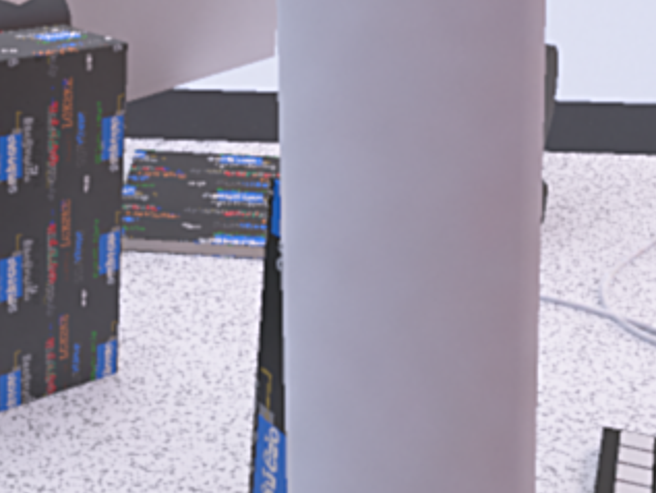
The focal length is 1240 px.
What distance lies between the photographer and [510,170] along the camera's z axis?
0.229 metres

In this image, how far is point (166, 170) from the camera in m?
1.109

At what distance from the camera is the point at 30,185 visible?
2.171 feet

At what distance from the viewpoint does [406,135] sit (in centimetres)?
22.1

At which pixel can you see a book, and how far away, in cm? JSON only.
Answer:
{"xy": [197, 204], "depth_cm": 103.1}

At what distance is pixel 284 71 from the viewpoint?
0.773 feet

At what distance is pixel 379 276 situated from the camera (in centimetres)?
22.9
